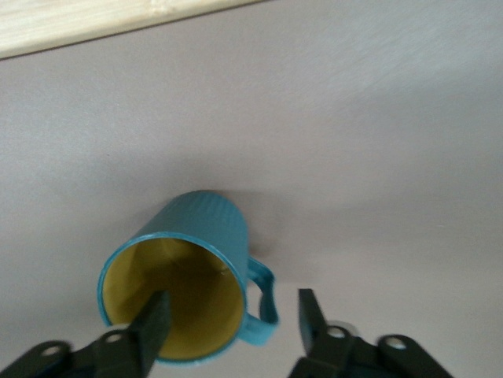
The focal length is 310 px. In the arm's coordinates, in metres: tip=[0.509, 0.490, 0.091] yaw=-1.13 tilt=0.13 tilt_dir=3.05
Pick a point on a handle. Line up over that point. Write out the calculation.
Handle: pixel (257, 331)
Spot straight below the gripper: (246, 238)
Error right in the image: about 0.013 m
Error up in the image: about -0.025 m
Image right, in the arm's axes = (cos(yaw), sin(yaw)) = (cos(-1.13), sin(-1.13)) = (0.427, -0.904)
Image up, in the arm's axes = (-sin(yaw), cos(yaw)) = (0.904, 0.427)
Move = error right * image right + error up * image up = 0.013 * (0.427, -0.904) + (-0.025) * (0.904, 0.427) = (-0.017, -0.022) m
Target = tip + move = (0.509, 0.490) + (-0.017, -0.022) = (0.492, 0.468) m
Distance to move = sqrt((-0.017)^2 + (-0.022)^2) = 0.028 m
Lined up before the move (within 0.02 m)? 0.028 >= 0.02, so no
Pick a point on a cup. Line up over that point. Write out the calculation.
Cup: pixel (189, 252)
Spot straight below the gripper: (246, 238)
Error right in the image: about -0.045 m
Error up in the image: about -0.008 m
Image right, in the arm's axes = (cos(yaw), sin(yaw)) = (cos(-1.13), sin(-1.13)) = (0.427, -0.904)
Image up, in the arm's axes = (-sin(yaw), cos(yaw)) = (0.904, 0.427)
Move = error right * image right + error up * image up = -0.045 * (0.427, -0.904) + (-0.008) * (0.904, 0.427) = (-0.026, 0.037) m
Target = tip + move = (0.509, 0.490) + (-0.026, 0.037) = (0.483, 0.527) m
Distance to move = sqrt((-0.026)^2 + 0.037^2) = 0.045 m
Lined up before the move (within 0.02 m)? 0.045 >= 0.02, so no
